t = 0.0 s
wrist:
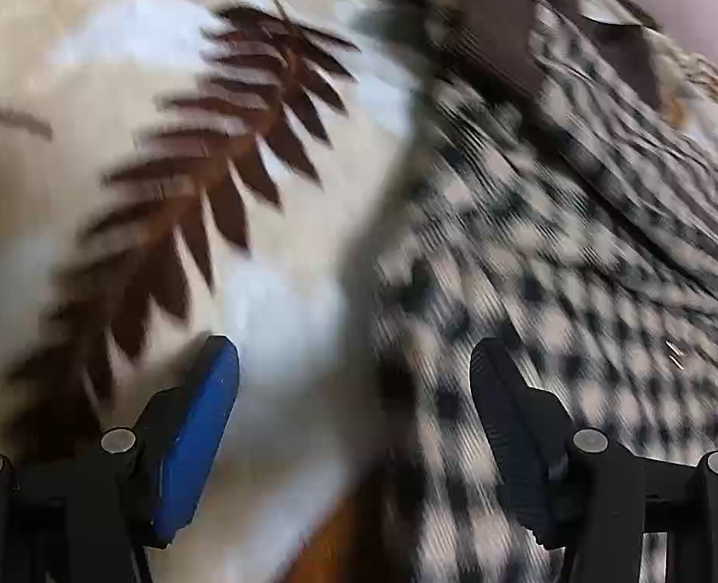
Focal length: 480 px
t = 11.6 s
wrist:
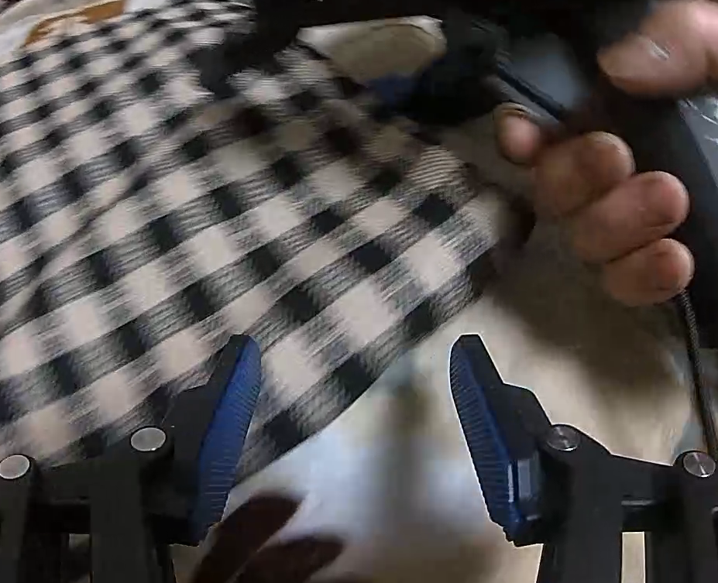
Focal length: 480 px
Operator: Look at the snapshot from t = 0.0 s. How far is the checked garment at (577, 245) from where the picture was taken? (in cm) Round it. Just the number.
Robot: 22
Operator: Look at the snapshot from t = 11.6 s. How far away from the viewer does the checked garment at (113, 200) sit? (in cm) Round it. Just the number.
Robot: 17
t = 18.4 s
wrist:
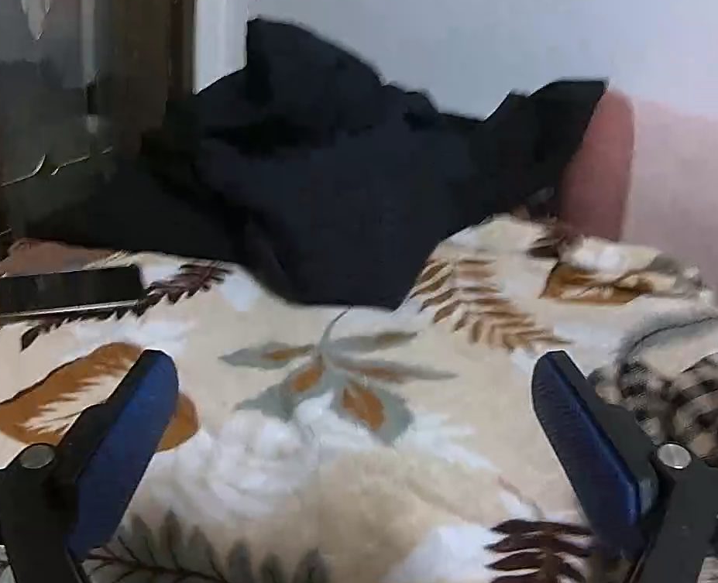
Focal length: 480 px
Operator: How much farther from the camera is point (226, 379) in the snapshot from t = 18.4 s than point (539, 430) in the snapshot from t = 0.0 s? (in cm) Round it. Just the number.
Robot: 25
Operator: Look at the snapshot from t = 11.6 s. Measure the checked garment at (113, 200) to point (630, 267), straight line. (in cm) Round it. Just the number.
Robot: 18
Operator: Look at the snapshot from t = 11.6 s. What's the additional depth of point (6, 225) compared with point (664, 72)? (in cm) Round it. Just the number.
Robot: 8
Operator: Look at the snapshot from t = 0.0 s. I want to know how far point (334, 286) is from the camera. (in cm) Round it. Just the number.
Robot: 15
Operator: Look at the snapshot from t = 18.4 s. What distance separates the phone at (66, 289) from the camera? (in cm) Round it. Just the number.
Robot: 39
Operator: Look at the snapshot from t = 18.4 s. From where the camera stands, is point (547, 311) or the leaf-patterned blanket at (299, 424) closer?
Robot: leaf-patterned blanket at (299, 424)
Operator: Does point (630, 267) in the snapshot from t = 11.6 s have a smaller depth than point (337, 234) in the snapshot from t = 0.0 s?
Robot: Yes.
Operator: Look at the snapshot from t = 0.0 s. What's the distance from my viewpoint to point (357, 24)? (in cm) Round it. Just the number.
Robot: 20
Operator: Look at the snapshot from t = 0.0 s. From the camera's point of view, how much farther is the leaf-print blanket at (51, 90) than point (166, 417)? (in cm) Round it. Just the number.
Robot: 2
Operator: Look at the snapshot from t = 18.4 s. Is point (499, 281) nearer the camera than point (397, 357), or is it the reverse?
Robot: point (397, 357)
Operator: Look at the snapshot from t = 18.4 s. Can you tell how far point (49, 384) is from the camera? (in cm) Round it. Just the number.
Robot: 29
